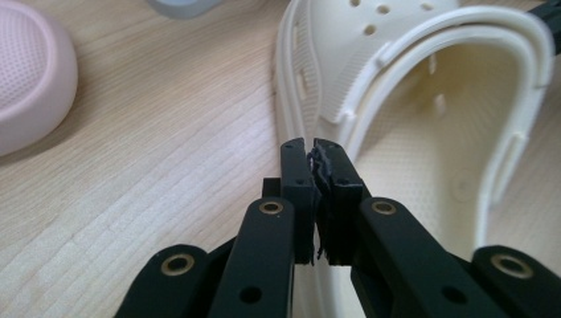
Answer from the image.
Q1. what depth is the surface at 364,215 at
A1. As far as I can tell, the surface at 364,215 is 71mm from the camera.

Q2. does the surface at 94,100 sit closer to the lens than the surface at 46,220 does
Reply YES or NO.
A2. NO

Q3. Range to the surface at 48,155?
A3. The distance between the lens and the surface at 48,155 is 158mm.

Q4. The surface at 183,203 closer than 130mm to the lens? Reply YES or NO.
A4. NO

Q5. How far do you reckon the surface at 97,239 is from the surface at 48,155?
A5. The 3D distance between the surface at 97,239 and the surface at 48,155 comes to 55mm.

Q6. For this image, determine the depth of the surface at 24,131.
A6. The depth at the surface at 24,131 is 146mm.

